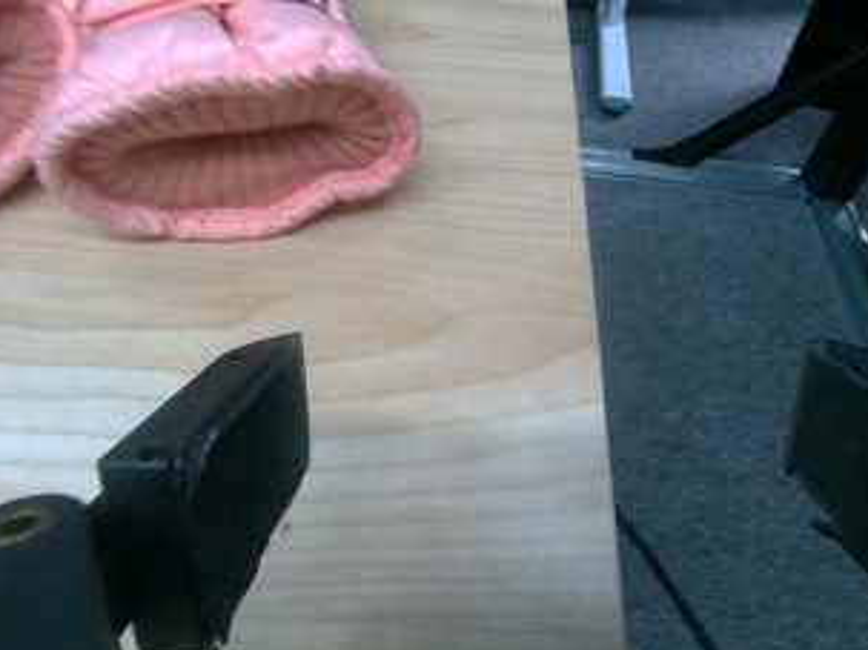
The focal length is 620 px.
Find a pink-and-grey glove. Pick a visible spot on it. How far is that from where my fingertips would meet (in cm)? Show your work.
Where the fingertips would meet: pixel (534, 390), depth ~ 11.2 cm
Pink-and-grey glove: pixel (230, 121), depth ~ 16.3 cm
Ahead = object depth - fingertip depth = 16.3 - 11.2 = 5.1 cm
Right of the fingertips ~ -7.6 cm
Down from the fingertips ~ -6.7 cm
Straight-line distance = sqrt(ahead**2 + right**2 + down**2) = sqrt(5.1**2 + (-7.6)**2 + (-6.7)**2) = 11.3 cm
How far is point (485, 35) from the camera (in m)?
0.276
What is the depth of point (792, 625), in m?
0.733
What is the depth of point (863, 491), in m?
0.080
